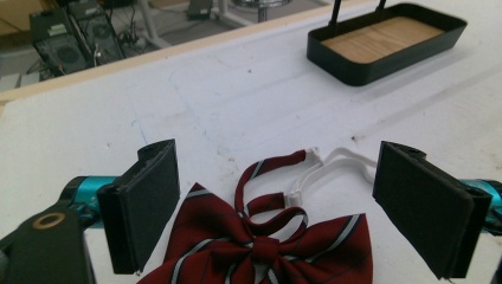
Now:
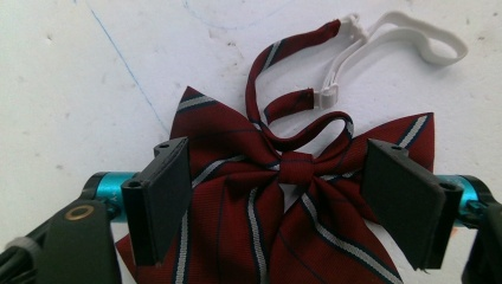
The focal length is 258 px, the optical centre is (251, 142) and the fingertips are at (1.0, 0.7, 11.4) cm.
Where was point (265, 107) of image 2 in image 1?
[248, 202]
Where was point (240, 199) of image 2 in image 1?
[221, 273]
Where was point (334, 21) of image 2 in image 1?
[301, 150]
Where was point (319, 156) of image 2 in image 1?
[283, 241]
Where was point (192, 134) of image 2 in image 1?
[191, 215]
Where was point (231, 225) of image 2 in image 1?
out of view
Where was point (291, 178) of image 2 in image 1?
[261, 255]
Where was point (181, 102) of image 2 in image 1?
[189, 192]
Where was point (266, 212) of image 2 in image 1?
[239, 282]
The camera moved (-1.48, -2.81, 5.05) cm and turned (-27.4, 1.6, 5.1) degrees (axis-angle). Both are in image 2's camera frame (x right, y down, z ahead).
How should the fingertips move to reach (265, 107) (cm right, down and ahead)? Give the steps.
Match in image 1: (248, 202)
Lens distortion: small
With the camera's turn undone = (248, 202) rotated by (27.4, -1.6, -5.1) degrees = (240, 77)
Shift in y = 77 − 107 = -30 px
Pixels from centre = 77 − 142 = -65 px
Depth = (focal length × move down − pixels from centre × move ahead) / shift = (258 × (-2.81) − (-65) × 5.05) / (-30) = (-724.98 − (-328.25)) / (-30) = -396.73 / (-30) = 13.2 cm
Right of the camera = (x − centre x) × depth / focal length = (265 − 251) × 13.2 / 258 = 0.7 cm
Down from the camera = (y − centre y) × depth / focal length = (107 − 142) × 13.2 / 258 = -1.8 cm
Offset = (right, down, depth) − fingertips = (0.7, -1.8, 13.2) − (1.0, 0.7, 11.4) = (-0.3, -2.5, 1.8) cm
Would closing now pinch that exact spot? no
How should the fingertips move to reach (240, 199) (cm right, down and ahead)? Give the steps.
Match in image 1: (221, 273)
Lens distortion: small
With the camera's turn undone = (221, 273) rotated by (27.4, -1.6, -5.1) degrees = (223, 142)
Shift in y = 142 − 199 = -57 px
Pixels from centre = 142 − 142 = 0 px
Depth = (focal length × move down − pixels from centre × move ahead) / shift = (258 × (-2.81) − 0 × 5.05) / (-57) = (-724.98 − 0) / (-57) = -724.98 / (-57) = 12.7 cm
Right of the camera = (x − centre x) × depth / focal length = (240 − 251) × 12.7 / 258 = -0.5 cm
Down from the camera = (y − centre y) × depth / focal length = (199 − 142) × 12.7 / 258 = 2.8 cm
Offset = (right, down, depth) − fingertips = (-0.5, 2.8, 12.7) − (1.0, 0.7, 11.4) = (-1.5, 2.1, 1.3) cm
Would closing now pinch that exact spot? no
